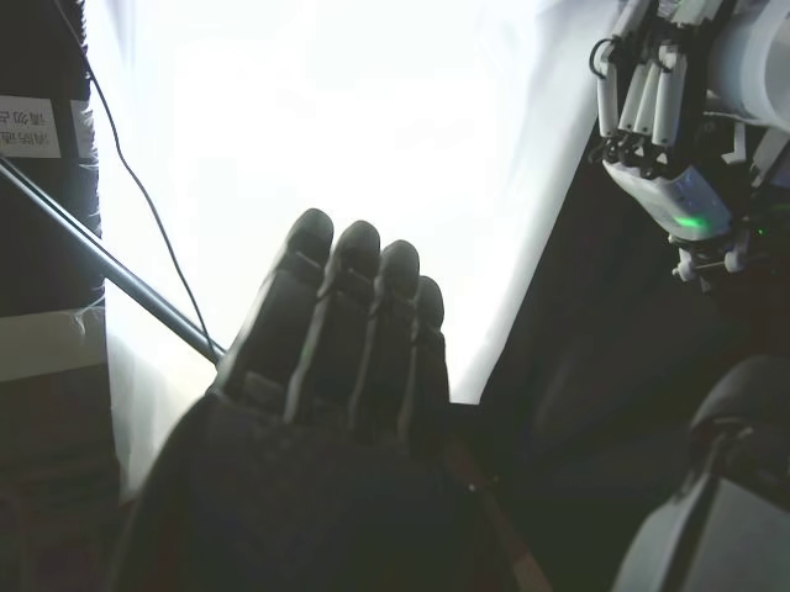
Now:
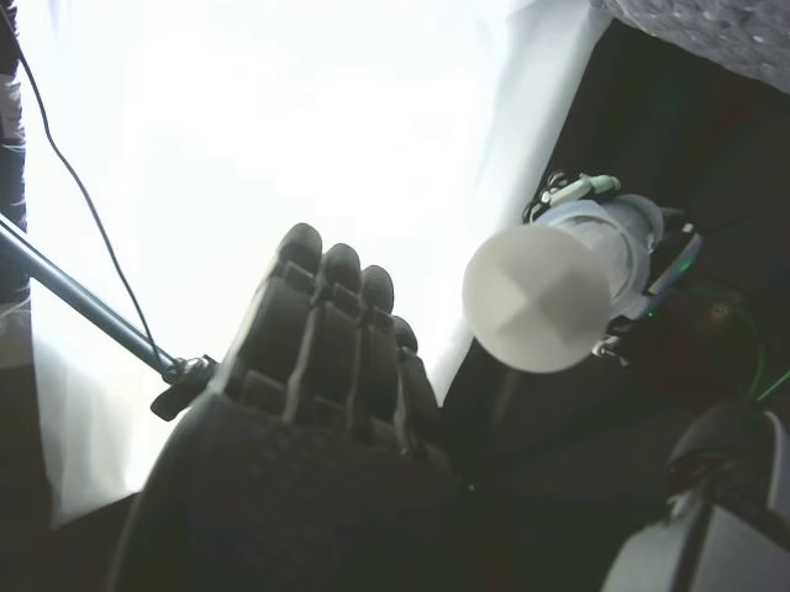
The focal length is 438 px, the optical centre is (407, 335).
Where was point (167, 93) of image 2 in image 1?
[218, 110]
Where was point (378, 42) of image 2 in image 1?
[408, 51]
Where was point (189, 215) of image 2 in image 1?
[238, 219]
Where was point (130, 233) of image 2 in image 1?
[187, 237]
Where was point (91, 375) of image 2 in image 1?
[154, 365]
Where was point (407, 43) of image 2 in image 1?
[437, 50]
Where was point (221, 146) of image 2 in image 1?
[266, 155]
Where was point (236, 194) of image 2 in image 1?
[280, 199]
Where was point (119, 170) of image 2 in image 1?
[177, 181]
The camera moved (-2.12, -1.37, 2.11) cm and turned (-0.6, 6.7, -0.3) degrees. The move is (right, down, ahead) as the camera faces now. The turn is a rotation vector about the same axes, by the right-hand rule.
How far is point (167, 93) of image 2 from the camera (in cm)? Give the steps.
Same point in image 1: (218, 110)
Lens distortion: too large to triangulate
Estimated depth ≈ 38.2 cm
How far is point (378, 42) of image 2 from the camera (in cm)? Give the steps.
Same point in image 1: (408, 51)
Lens distortion: too large to triangulate
Estimated depth ≈ 45.3 cm
